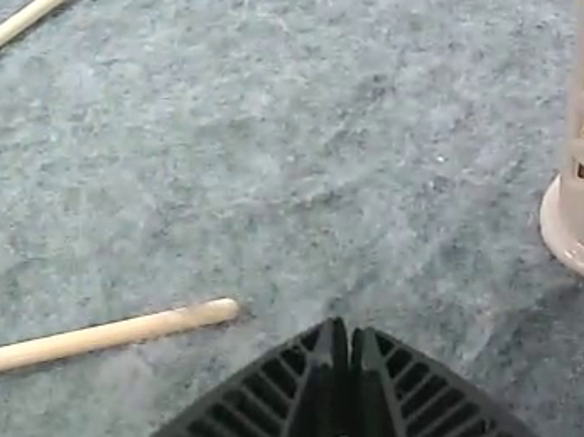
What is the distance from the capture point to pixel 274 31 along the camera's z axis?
25.0 cm

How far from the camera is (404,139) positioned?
0.217 metres

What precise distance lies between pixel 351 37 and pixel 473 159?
62 mm

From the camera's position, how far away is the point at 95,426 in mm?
192

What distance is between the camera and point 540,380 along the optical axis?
0.173m

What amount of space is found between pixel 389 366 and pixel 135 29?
178 millimetres

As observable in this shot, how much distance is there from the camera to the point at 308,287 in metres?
0.198

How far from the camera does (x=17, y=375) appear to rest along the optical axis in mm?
204

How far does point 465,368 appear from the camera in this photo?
178 mm

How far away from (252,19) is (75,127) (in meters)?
0.066

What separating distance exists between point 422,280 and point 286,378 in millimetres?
77

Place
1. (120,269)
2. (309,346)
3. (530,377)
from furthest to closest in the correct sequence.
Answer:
(120,269)
(530,377)
(309,346)

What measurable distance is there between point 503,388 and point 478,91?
0.090 m

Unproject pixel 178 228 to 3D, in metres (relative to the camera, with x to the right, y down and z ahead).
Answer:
(-0.031, 0.003, 0.216)

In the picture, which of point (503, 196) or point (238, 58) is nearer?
point (503, 196)

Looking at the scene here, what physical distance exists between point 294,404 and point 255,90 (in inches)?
5.60

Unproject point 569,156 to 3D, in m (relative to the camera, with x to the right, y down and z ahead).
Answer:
(0.062, -0.014, 0.165)

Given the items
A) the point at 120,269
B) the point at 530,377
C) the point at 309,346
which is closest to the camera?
the point at 309,346

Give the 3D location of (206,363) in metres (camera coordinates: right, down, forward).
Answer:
(-0.021, 0.036, 0.193)

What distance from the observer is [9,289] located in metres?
0.217

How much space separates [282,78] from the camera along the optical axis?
0.239 metres

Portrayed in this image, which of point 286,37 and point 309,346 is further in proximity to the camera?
point 286,37
